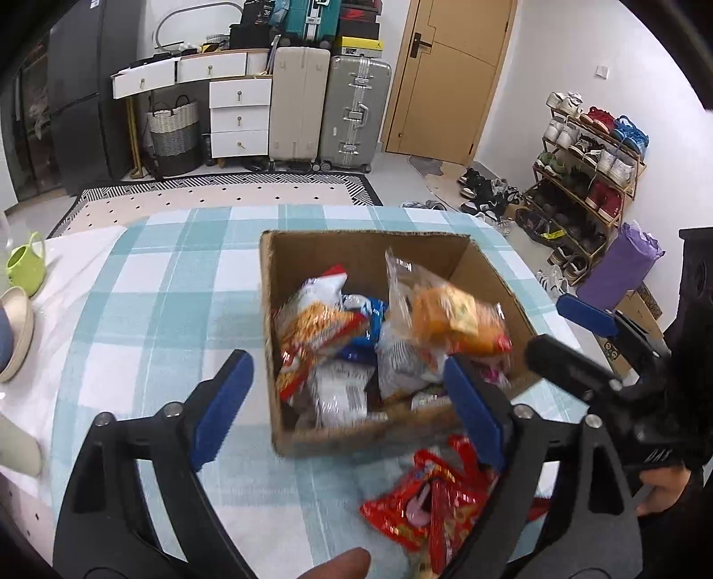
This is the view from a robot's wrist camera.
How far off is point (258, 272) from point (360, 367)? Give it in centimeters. 17.8 cm
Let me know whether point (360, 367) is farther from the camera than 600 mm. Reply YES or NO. NO
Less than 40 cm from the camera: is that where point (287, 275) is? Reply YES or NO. YES
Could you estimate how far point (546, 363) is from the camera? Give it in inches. 5.0 in
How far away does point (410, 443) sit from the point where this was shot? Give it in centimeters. 21.2 cm
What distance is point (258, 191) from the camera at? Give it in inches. 54.7 in
